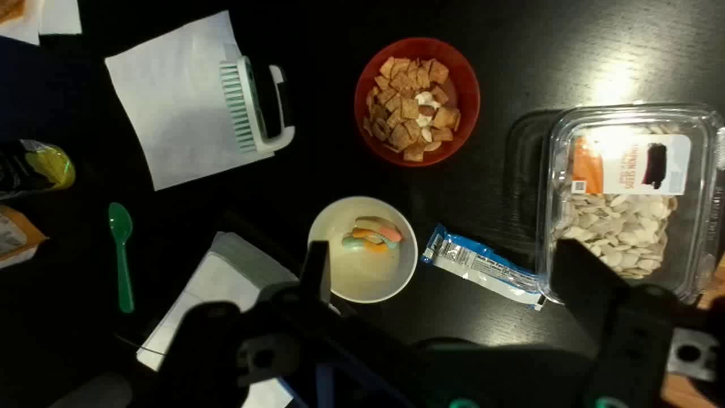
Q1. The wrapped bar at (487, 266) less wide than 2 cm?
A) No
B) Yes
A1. A

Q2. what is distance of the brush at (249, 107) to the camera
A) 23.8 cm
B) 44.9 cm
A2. B

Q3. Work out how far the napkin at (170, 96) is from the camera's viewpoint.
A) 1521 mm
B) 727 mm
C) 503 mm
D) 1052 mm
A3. C

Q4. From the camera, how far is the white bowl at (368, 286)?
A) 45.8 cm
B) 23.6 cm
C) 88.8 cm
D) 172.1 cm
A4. A

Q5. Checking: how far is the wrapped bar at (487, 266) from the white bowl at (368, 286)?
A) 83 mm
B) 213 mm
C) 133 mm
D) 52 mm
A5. C

